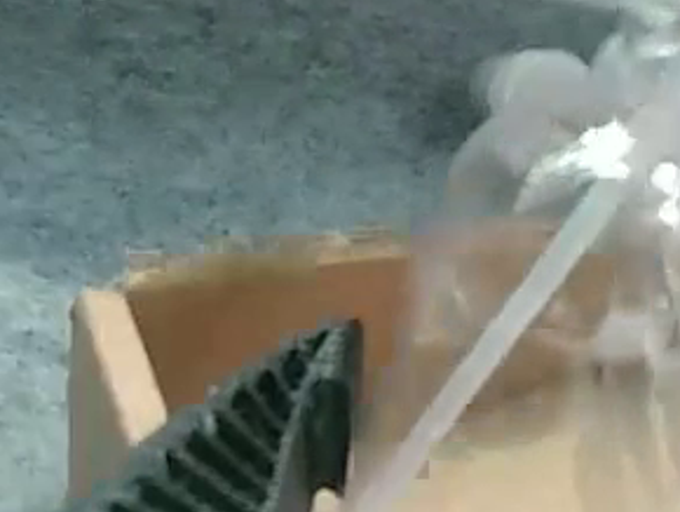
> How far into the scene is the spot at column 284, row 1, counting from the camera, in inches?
Roughly 11.8 inches.
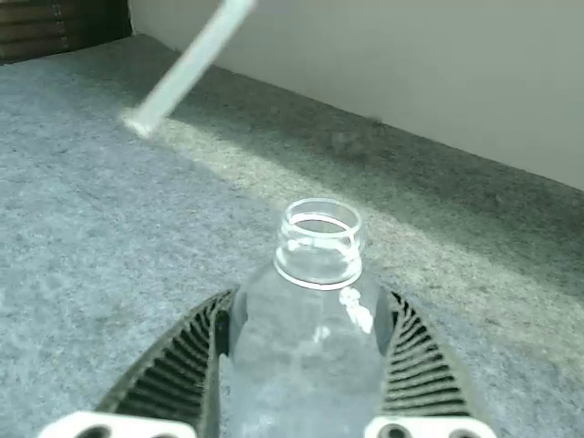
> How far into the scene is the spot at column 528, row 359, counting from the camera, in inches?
Roughly 9.5 inches.
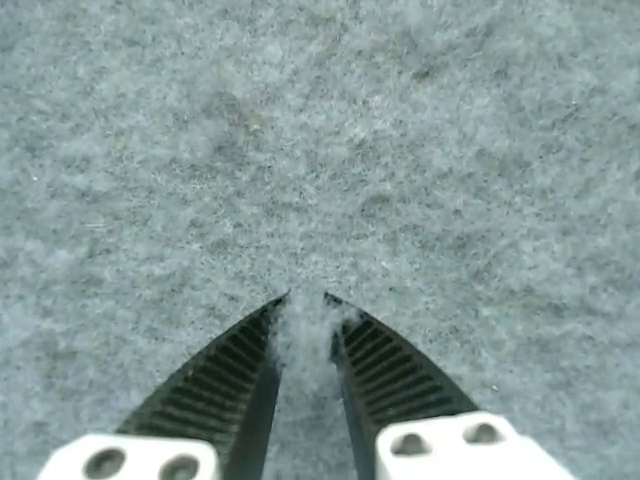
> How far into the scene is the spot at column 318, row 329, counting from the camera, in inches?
Roughly 5.1 inches.
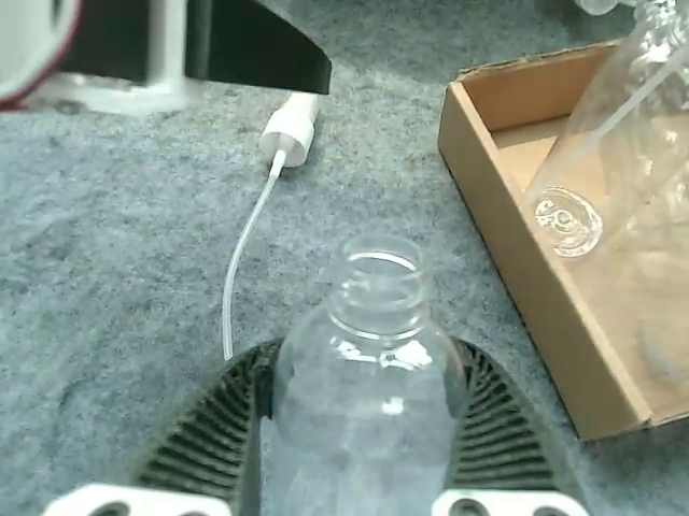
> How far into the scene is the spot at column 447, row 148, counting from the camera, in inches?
Roughly 9.2 inches.
